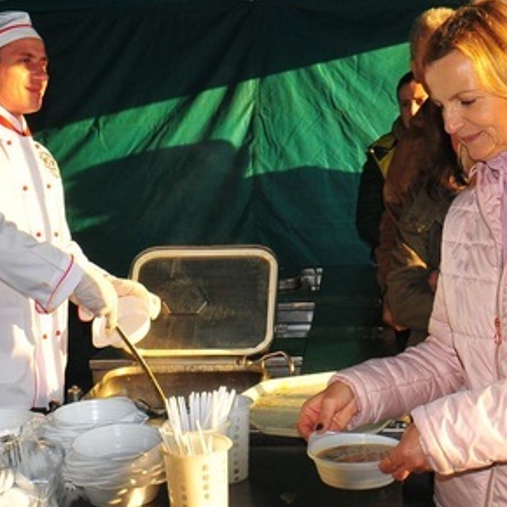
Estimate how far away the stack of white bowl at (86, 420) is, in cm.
203.7
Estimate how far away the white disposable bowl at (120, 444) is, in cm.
190.1
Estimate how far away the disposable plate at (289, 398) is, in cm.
252.1
